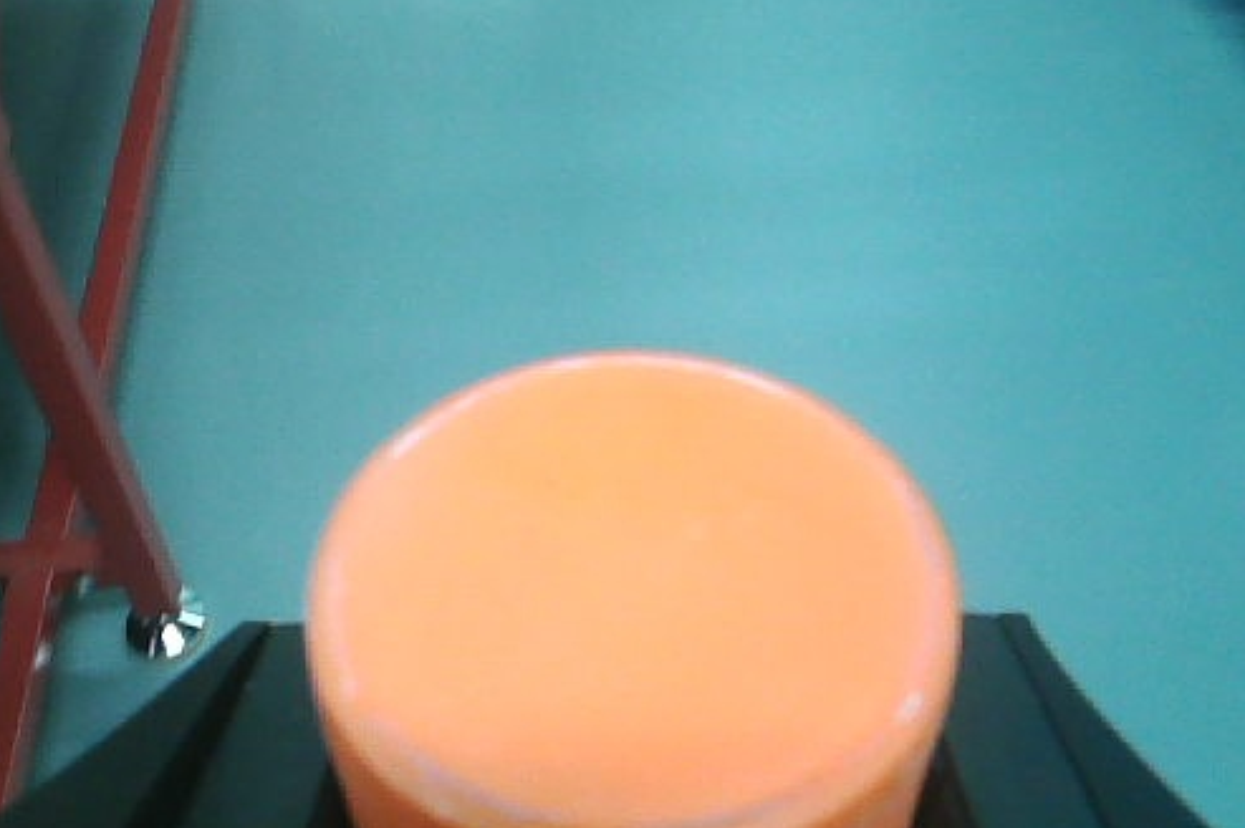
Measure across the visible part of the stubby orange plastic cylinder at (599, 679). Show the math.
Physical span: about 4.8 cm
Endpoints: (311, 679), (953, 679)
Span in the image = 953 - 311 = 642 px
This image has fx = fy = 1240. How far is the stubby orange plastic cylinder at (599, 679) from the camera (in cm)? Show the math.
Depth = focal length * physical span / span in the image = 1240 * 4.8 / 642 = 9.3 cm
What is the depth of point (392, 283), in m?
1.625
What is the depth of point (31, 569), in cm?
126.6
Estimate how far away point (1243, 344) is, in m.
1.588
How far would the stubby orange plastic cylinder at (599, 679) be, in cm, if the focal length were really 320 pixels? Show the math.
Depth = focal length * physical span / span in the image = 320 * 4.8 / 642 = 2.4 cm
